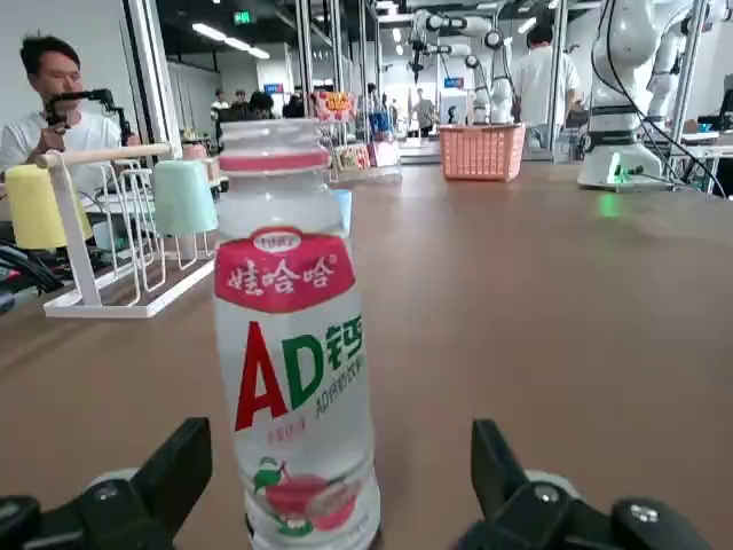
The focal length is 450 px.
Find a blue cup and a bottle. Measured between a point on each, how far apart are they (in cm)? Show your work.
Blue cup: at (184, 201), depth ≈ 52.9 cm
Bottle: at (286, 292), depth ≈ 15.3 cm
Difference across the image ≈ 21.6 cm
Depth difference = 52.9 - 15.3 = 37.6 cm
Distance = sqrt(difference across the image^2 + depth difference^2) = sqrt(21.6^2 + 37.6^2) = 43.4 cm
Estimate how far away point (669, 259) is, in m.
0.602
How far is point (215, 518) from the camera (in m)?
0.237
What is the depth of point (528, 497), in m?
0.095
